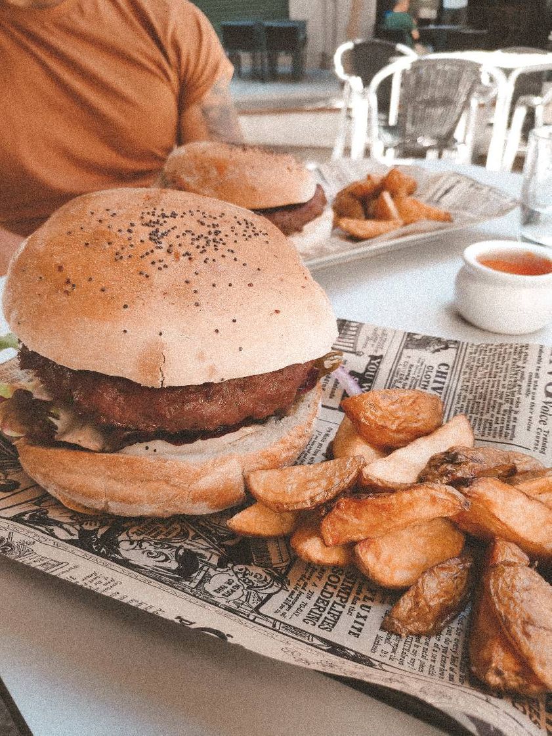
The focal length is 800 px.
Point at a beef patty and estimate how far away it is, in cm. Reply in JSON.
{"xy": [171, 400], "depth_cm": 29.3}
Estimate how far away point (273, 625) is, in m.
0.259
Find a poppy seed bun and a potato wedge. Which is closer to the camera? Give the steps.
Poppy seed bun: at (165, 292), depth ≈ 28.7 cm
Potato wedge: at (491, 635), depth ≈ 23.7 cm
Compare the depths: 23.7 < 28.7
Answer: potato wedge
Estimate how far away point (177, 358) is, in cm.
28.2
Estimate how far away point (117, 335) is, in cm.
28.0
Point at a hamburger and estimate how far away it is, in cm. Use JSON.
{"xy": [254, 186], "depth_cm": 47.8}
